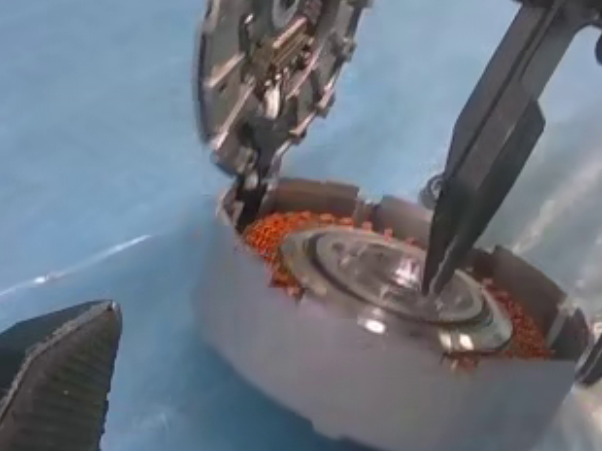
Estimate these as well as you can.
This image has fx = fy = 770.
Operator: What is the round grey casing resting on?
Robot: The round grey casing is resting on a blue surface.
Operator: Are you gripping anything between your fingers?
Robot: No, your fingers are spread apart and nothing is gripped between them.
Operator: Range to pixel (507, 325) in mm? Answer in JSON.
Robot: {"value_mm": 184}
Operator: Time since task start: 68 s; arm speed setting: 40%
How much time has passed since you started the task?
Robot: 68 seconds have passed since you started the task.
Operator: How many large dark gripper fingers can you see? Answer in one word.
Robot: Two
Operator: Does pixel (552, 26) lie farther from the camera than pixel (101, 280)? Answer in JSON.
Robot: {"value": false}
